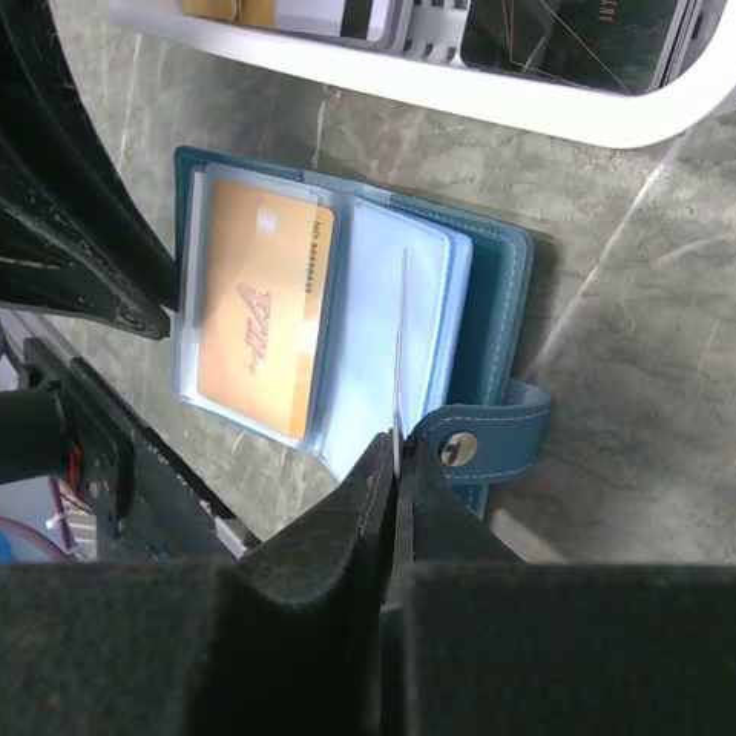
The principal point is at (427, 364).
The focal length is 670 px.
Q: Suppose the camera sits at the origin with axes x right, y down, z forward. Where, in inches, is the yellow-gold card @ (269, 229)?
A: (-2.2, -1.9, 9.1)
